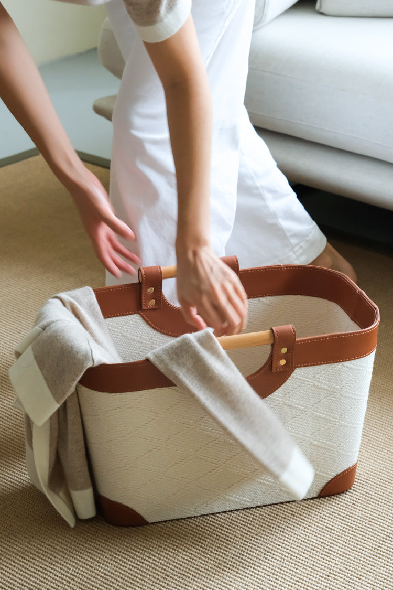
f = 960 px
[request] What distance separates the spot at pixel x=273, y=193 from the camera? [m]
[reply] 1.74
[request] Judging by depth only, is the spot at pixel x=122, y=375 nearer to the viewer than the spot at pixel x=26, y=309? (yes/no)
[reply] Yes
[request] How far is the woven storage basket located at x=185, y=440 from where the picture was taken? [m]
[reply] 1.28
